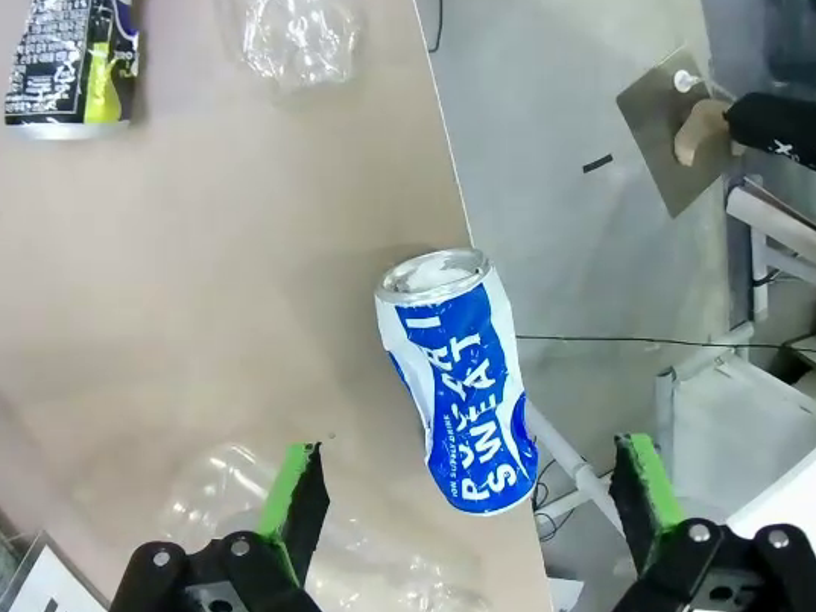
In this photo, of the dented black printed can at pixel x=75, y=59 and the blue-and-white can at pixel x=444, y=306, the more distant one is the blue-and-white can.
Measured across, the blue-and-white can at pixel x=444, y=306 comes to 4.9 cm.
